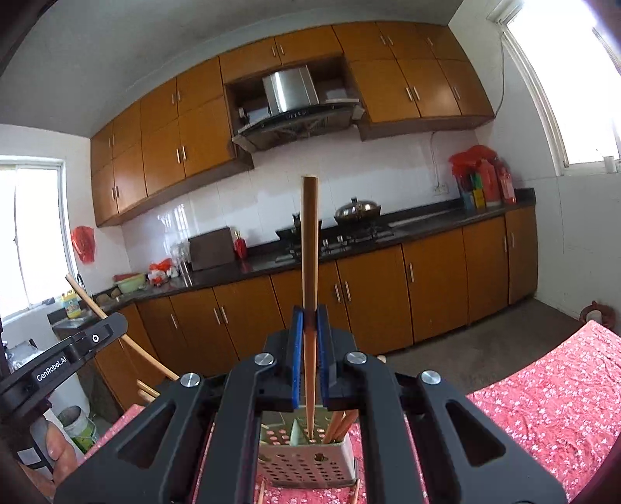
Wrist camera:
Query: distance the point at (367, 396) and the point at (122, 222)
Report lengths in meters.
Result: Around 2.72 m.
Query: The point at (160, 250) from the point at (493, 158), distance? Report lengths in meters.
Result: Around 3.04 m.
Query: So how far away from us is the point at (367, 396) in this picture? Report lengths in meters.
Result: Around 0.06 m.
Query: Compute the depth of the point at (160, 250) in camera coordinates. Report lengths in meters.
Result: Around 2.00 m.
